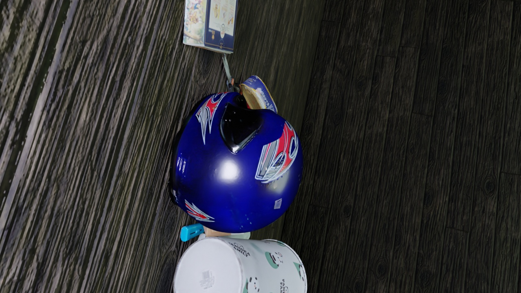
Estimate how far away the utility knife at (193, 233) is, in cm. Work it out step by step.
Opposite edges: (180, 237), (203, 226)
Actual size across the line of sight ≈ 6.1 cm
Size in the image = √((203 - 180)² + (237 - 226)²) = 25 px
Focal length ≈ 370 px
Distance = focal length · actual size / size in the image = 370 · 6.1 / 25 = 90.3 cm
